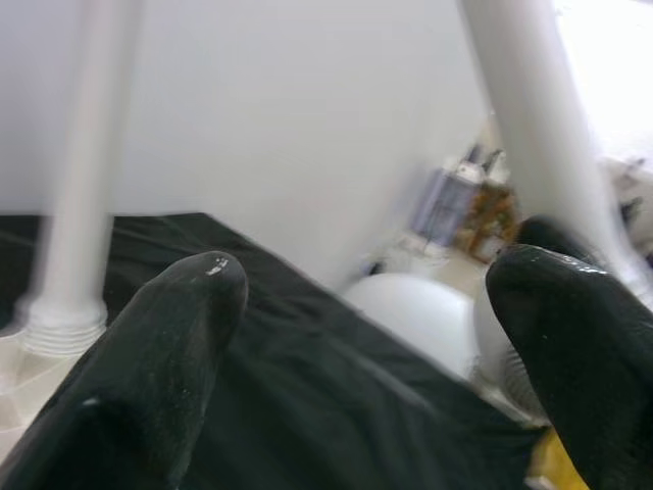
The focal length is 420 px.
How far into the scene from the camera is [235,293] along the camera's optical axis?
3.46 inches

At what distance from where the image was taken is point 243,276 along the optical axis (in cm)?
9.6

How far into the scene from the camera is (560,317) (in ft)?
0.245

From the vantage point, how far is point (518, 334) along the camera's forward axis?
0.088m

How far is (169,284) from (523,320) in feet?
0.234

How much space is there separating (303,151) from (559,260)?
30.31 inches

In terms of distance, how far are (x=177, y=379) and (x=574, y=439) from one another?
0.226 feet

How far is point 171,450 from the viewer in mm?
64

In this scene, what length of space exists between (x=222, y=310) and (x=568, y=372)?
0.065 metres

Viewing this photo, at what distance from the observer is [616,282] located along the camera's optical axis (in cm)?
7.2

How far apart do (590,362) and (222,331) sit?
0.066 m

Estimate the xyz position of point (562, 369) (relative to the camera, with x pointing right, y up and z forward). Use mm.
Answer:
(43, -23, 75)

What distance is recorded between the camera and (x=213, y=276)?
0.082 metres

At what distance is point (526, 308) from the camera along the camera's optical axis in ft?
0.279

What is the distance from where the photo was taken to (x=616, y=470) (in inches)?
2.49

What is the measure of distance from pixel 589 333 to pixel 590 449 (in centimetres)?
2.0

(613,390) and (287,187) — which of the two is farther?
(287,187)

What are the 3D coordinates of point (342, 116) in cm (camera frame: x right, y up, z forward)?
(2.5, 26.1, 85.9)

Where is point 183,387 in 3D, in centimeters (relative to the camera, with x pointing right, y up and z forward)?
(-2.4, -2.3, 6.6)
